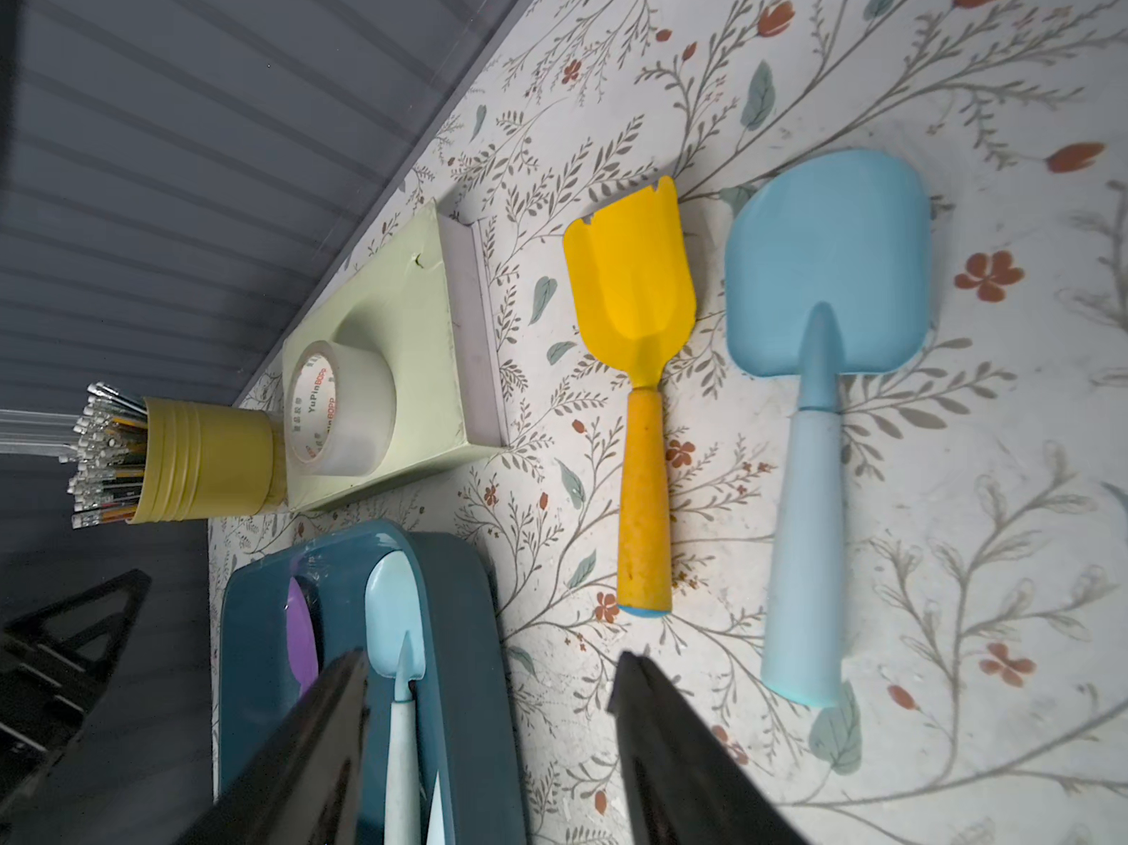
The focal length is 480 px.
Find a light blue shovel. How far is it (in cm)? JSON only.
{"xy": [828, 249], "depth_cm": 20.0}
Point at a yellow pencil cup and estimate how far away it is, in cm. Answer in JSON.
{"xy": [210, 445], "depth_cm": 45.7}
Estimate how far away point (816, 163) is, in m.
0.201
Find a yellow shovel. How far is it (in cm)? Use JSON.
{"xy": [624, 249], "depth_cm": 26.5}
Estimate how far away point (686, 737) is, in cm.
7.3
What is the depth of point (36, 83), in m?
0.372
